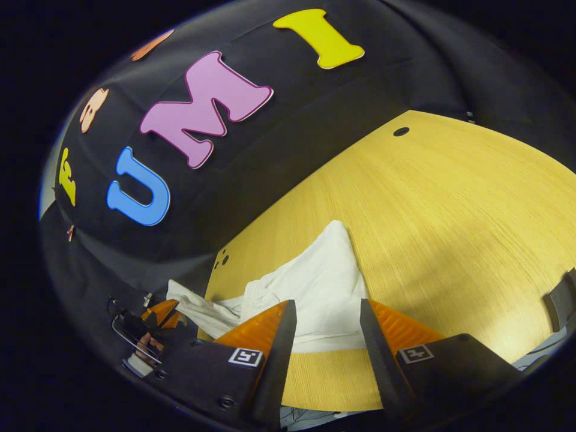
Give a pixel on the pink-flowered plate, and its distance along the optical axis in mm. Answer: I don't see a pink-flowered plate.
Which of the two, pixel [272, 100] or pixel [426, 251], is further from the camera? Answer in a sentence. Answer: Comparing how far pixel [272, 100] and pixel [426, 251] are from the camera, the farther is pixel [272, 100].
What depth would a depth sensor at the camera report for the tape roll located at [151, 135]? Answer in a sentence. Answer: I don't see any tape roll in this image.
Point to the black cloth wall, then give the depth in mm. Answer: [275, 156], 621 millimeters
